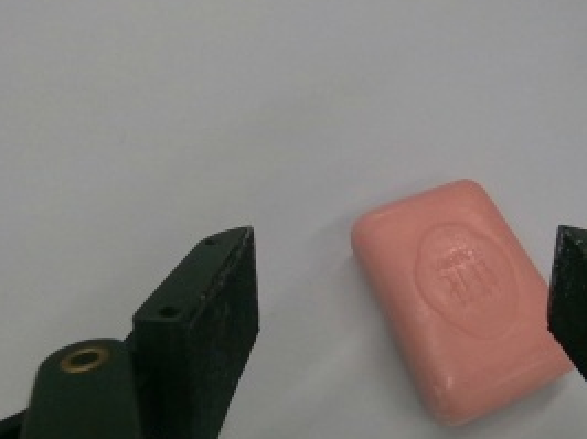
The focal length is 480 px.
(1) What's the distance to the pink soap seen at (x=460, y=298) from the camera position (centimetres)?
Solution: Around 15.6 centimetres
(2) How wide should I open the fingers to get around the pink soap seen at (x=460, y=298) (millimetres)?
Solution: Around 53 millimetres
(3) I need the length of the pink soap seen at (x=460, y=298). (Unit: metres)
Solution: Around 0.076 metres
